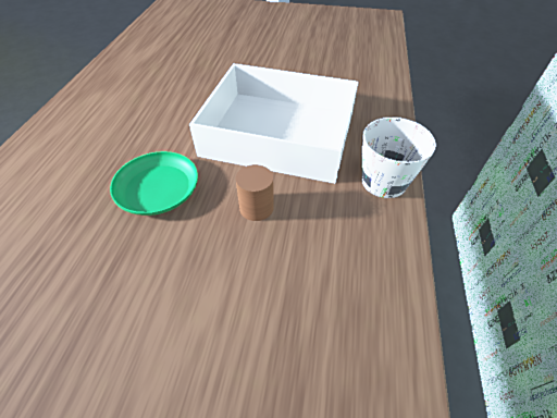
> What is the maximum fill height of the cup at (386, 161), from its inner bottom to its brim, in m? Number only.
0.055
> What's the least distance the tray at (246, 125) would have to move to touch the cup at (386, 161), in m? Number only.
0.020
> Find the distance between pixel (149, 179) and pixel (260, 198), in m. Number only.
0.145
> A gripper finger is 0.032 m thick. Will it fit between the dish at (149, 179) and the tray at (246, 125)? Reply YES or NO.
NO
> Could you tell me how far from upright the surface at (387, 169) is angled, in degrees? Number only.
9
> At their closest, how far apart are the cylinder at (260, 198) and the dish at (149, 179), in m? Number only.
0.051
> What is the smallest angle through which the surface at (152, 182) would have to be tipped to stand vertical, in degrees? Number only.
90
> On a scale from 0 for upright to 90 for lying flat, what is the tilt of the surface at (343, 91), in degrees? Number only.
0
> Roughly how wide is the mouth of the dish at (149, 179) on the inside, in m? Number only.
0.090
